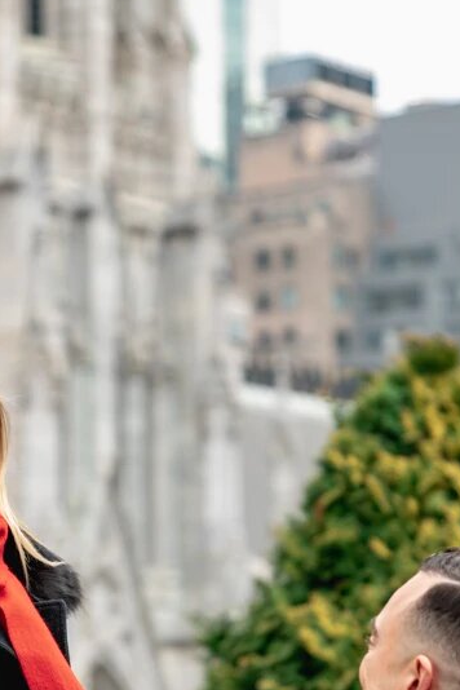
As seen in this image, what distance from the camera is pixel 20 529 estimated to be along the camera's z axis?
4450 mm

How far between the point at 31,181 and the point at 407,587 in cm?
6038

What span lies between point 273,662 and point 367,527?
63cm

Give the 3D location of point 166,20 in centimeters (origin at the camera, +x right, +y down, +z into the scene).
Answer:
(-183, -924, 7285)

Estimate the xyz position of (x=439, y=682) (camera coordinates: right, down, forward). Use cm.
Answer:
(29, 47, 354)

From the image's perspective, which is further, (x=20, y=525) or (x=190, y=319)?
(x=190, y=319)

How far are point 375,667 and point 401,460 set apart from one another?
5.90m

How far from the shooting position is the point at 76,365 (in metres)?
66.4

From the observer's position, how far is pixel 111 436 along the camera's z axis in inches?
2659

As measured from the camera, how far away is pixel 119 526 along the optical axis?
67.0m

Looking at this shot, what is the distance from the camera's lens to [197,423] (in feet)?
232

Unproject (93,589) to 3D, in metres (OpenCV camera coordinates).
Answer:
(-3.51, 6.30, 65.03)

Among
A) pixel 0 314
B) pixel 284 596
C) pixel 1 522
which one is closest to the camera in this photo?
pixel 1 522

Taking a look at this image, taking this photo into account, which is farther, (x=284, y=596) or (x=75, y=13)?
(x=75, y=13)

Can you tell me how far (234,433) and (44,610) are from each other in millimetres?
66207

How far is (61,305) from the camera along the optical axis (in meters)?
64.6

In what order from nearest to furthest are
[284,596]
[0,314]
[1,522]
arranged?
[1,522] → [284,596] → [0,314]

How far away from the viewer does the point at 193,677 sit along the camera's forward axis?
2757 inches

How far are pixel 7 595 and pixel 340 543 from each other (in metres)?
5.18

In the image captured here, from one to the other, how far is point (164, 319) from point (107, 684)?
35.9ft

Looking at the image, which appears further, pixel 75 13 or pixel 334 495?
pixel 75 13

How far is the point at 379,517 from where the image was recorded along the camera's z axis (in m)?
9.33

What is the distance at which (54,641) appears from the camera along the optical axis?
4378 millimetres
